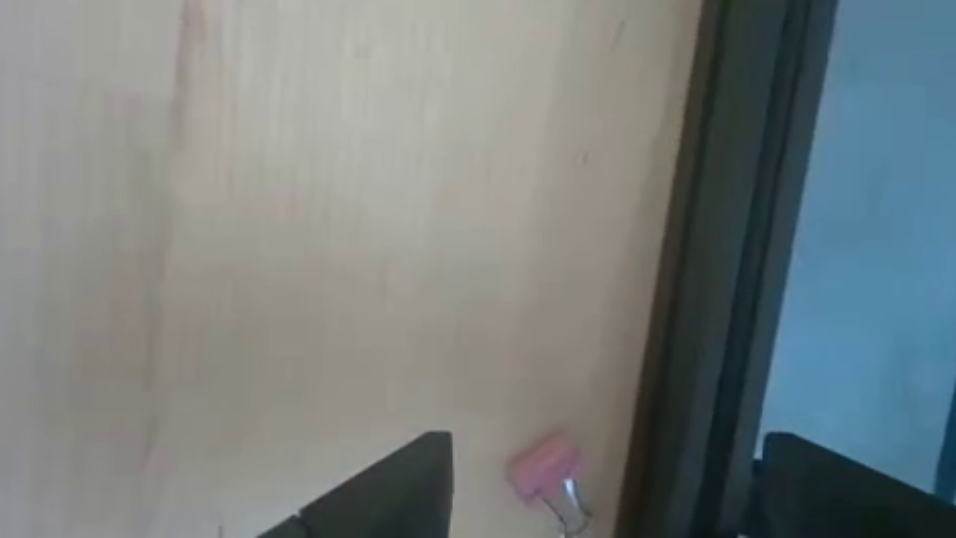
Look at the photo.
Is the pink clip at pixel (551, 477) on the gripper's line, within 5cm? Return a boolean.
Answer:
true
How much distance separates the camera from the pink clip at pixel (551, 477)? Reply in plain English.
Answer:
About 14.8cm from the camera.
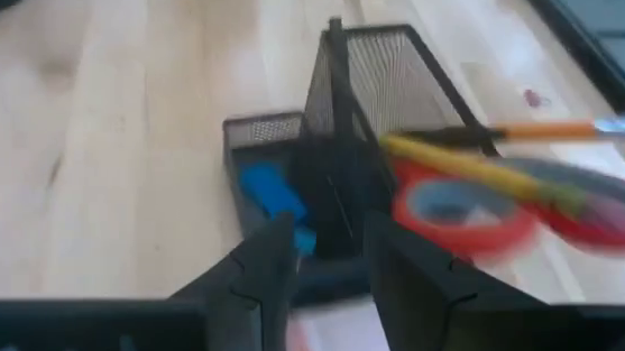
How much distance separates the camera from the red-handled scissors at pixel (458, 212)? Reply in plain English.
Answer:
About 11.8cm from the camera.
